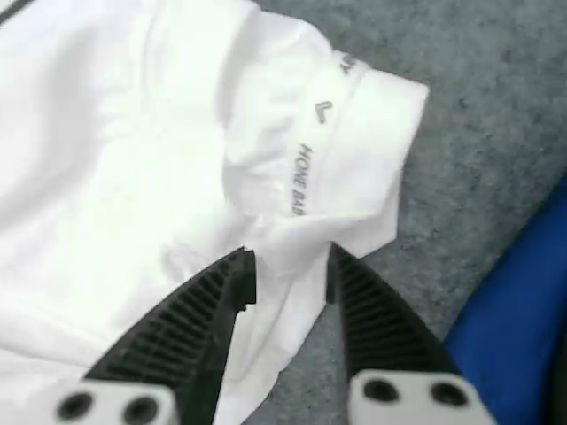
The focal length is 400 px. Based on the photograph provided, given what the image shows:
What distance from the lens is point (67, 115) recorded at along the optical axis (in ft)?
0.415

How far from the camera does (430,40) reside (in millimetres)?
124

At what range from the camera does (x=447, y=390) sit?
76 mm

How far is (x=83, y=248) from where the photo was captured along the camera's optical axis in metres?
0.139

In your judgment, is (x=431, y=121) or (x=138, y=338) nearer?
(x=138, y=338)

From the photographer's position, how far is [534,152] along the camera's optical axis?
0.135 m

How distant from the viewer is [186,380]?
8.1 cm

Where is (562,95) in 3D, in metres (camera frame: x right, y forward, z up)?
(0.091, 0.129, 0.036)

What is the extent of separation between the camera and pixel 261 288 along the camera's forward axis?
140 mm

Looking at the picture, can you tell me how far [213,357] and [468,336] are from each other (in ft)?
0.309

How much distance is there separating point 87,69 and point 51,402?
94 millimetres

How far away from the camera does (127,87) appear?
12.5 centimetres

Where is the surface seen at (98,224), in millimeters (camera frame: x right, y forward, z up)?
(-61, 138, -6)

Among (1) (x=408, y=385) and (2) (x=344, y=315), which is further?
(2) (x=344, y=315)

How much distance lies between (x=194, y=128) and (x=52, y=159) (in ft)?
0.156

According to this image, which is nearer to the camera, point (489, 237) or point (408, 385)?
point (408, 385)

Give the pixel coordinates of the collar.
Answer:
(354, 150)

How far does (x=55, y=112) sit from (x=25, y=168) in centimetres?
2.1
